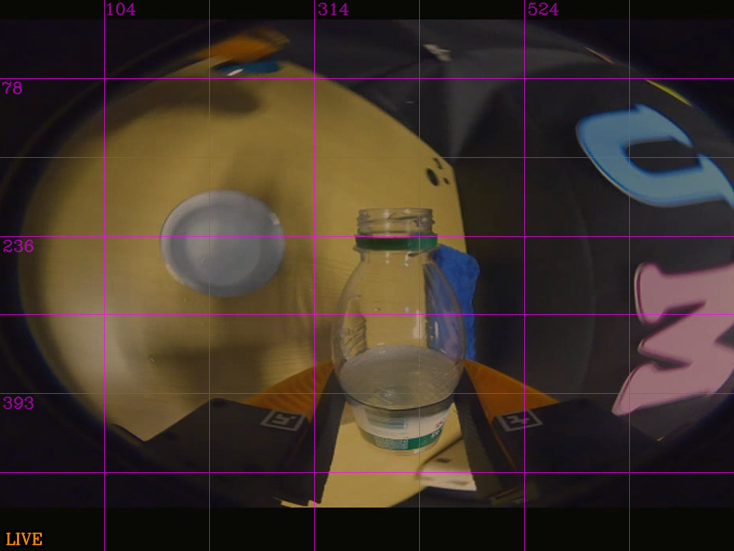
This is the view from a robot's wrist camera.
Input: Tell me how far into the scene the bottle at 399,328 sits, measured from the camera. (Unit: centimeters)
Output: About 9.9 cm from the camera.
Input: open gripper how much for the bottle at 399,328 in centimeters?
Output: roughly 5.6 cm
